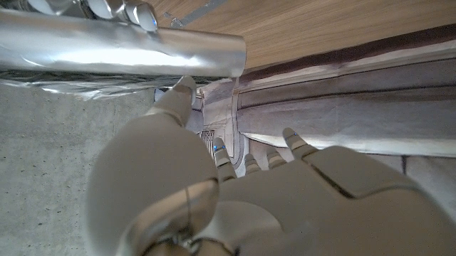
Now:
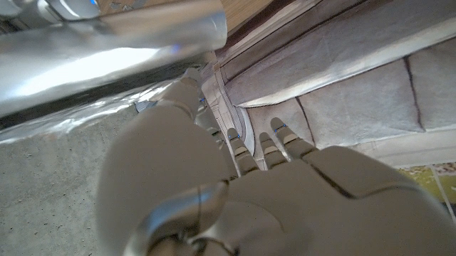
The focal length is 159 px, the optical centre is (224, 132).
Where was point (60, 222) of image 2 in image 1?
[46, 170]
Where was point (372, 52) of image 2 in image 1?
[376, 139]
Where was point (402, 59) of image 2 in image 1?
[401, 157]
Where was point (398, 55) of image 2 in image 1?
[397, 152]
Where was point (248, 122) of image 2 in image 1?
[246, 151]
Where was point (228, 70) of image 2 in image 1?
[244, 99]
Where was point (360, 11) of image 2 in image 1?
[374, 98]
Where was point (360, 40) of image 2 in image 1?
[368, 124]
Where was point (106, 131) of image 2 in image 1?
[120, 106]
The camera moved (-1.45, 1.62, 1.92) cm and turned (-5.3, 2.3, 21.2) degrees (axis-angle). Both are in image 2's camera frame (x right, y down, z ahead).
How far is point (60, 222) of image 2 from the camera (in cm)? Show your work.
Same point in image 1: (46, 170)
Lens distortion: small, but non-square pixels can throw off triangulation
Depth ≈ 60.4 cm
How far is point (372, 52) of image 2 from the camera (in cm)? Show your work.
Same point in image 1: (376, 139)
Lens distortion: small, but non-square pixels can throw off triangulation
Depth ≈ 29.6 cm
